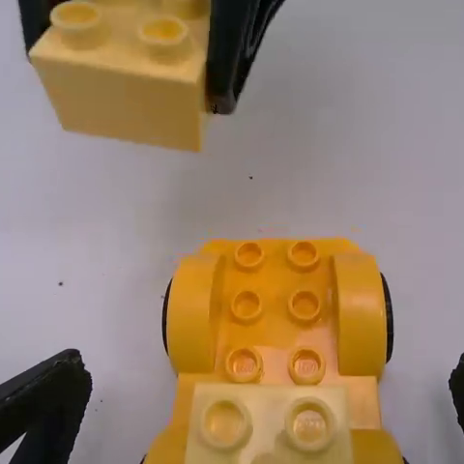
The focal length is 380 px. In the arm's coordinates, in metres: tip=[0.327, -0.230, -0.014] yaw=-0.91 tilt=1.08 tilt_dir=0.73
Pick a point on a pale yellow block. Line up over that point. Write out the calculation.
Pale yellow block: pixel (267, 425)
Spot straight below the gripper: (268, 372)
Error right in the image: about 0.002 m
Error up in the image: about -0.015 m
Image right, in the arm's axes = (cos(yaw), sin(yaw)) = (cos(-0.91), sin(-0.91)) = (0.614, -0.790)
Image up, in the arm's axes = (-sin(yaw), cos(yaw)) = (0.790, 0.614)
Move = error right * image right + error up * image up = 0.002 * (0.614, -0.790) + (-0.015) * (0.790, 0.614) = (-0.011, -0.011) m
Goal = tip + move = (0.327, -0.230) + (-0.011, -0.011) = (0.316, -0.241) m
Length of the move = sqrt((-0.011)^2 + (-0.011)^2) = 0.016 m
Lined up already (within 0.02 m)? 0.016 < 0.02, so yes
